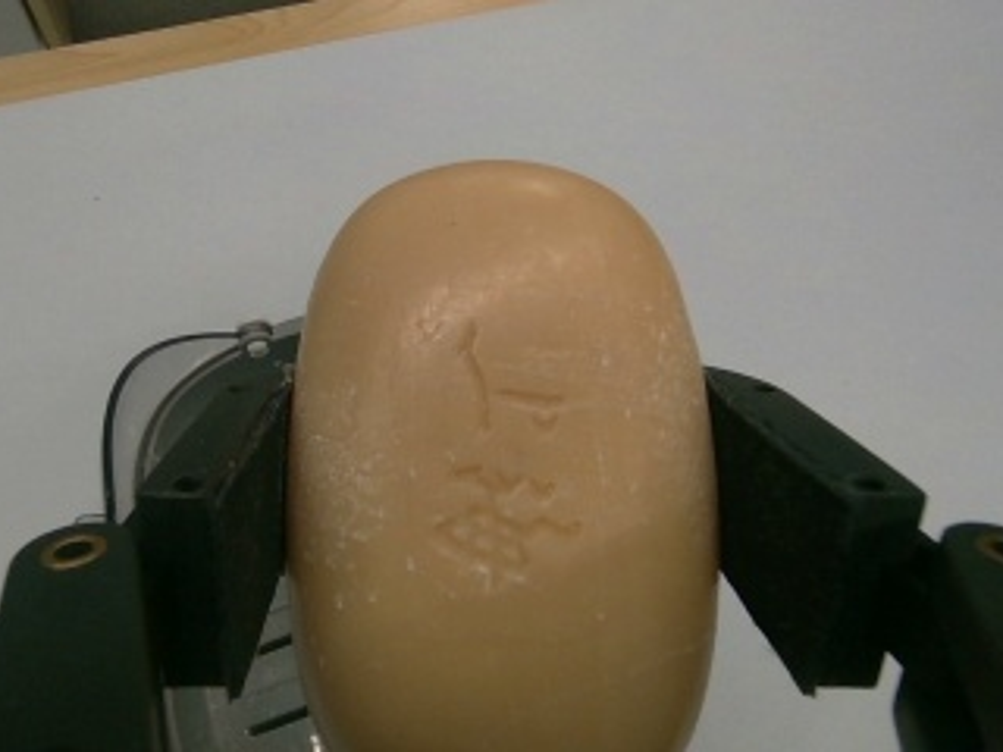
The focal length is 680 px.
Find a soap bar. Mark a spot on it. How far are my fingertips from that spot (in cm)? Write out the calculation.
Where the fingertips would meet: at (478, 421), depth ~ 11.4 cm
Soap bar: at (499, 493), depth ~ 7.4 cm
Ahead = object depth - fingertip depth = 7.4 - 11.4 = -4.0 cm
Right of the fingertips ~ -0.1 cm
Down from the fingertips ~ 0.5 cm
Total distance = sqrt(ahead**2 + right**2 + down**2) = sqrt((-4.0)**2 + (-0.1)**2 + 0.5**2) = 4.0 cm
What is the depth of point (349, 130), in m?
0.309
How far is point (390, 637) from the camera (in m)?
0.072
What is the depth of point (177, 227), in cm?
27.4
